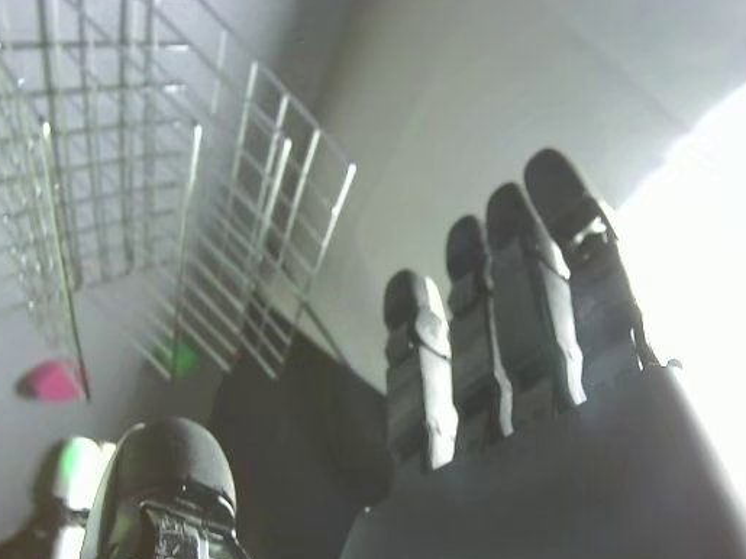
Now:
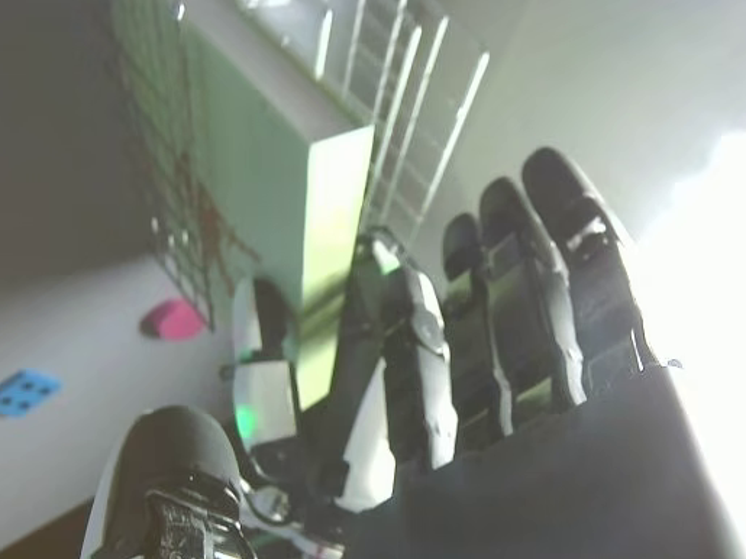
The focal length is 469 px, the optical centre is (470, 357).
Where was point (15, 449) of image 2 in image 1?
out of view
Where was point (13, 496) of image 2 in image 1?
out of view
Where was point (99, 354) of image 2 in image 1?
out of view
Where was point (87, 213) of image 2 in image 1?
out of view
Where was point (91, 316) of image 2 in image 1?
out of view
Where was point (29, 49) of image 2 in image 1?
out of view
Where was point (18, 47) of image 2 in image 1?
out of view
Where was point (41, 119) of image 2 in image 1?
out of view
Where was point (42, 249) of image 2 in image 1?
out of view
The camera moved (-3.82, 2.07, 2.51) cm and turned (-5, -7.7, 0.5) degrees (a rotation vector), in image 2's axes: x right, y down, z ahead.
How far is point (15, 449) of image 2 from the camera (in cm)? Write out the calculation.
Match in image 1: out of view, so can't triangulate
Depth ≈ 44.7 cm
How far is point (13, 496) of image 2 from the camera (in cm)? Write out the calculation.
Match in image 1: out of view, so can't triangulate
Depth ≈ 51.5 cm
